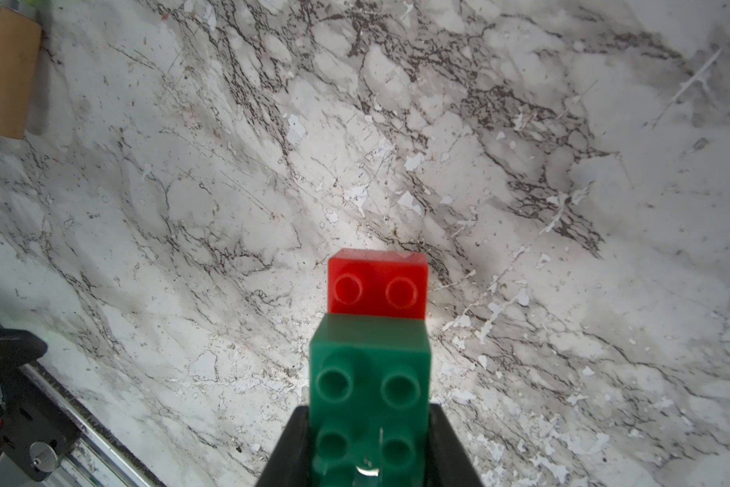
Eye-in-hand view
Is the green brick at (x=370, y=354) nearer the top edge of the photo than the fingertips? yes
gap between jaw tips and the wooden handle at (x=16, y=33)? 326 mm
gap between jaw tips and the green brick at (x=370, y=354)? 33 mm
